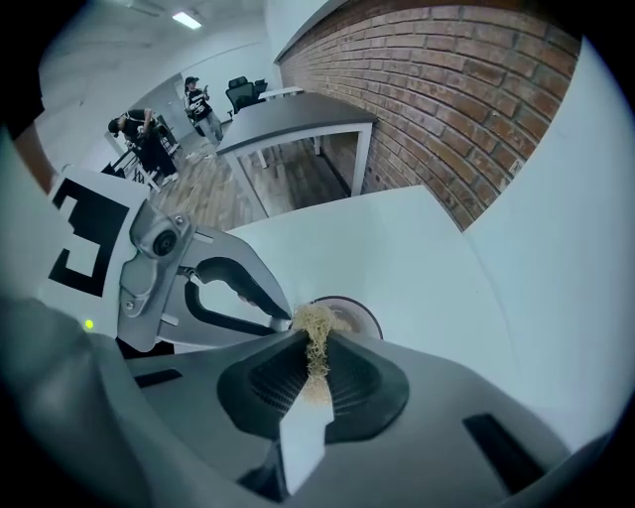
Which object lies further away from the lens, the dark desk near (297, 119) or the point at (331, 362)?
The dark desk near (297, 119)
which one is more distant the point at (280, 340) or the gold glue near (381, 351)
The camera can't see the gold glue from here.
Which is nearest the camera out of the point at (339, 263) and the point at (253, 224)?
The point at (339, 263)
